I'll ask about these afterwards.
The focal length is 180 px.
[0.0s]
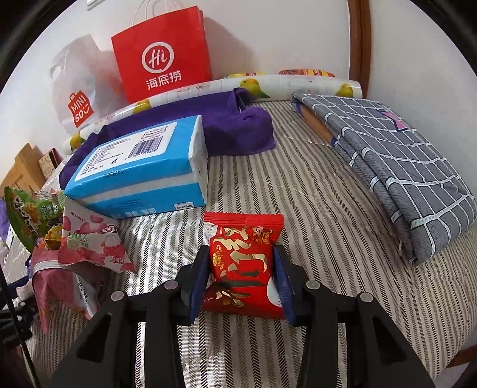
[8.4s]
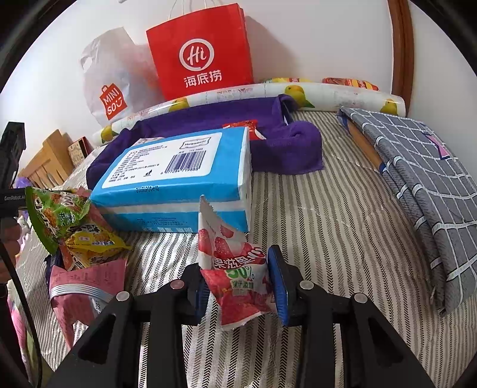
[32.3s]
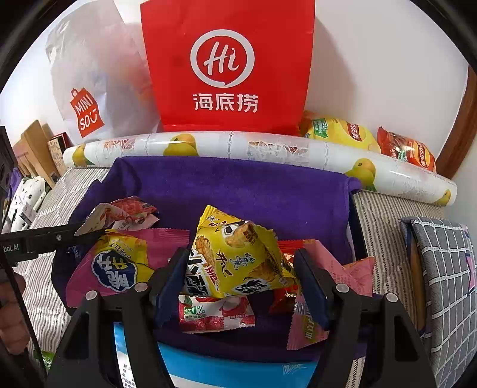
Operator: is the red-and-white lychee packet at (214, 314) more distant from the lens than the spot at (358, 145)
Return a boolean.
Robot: false
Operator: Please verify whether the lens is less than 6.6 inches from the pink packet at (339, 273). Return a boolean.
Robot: true
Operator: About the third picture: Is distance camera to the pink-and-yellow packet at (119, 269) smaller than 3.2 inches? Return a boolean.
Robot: false
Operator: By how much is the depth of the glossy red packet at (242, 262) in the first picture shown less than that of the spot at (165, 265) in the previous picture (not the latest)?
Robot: 1.4 inches
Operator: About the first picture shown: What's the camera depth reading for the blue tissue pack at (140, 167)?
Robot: 4.9 inches
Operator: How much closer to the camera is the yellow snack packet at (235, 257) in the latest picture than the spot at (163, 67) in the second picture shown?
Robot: 9.0 inches
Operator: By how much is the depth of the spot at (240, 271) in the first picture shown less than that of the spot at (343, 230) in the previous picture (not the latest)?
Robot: 1.7 inches
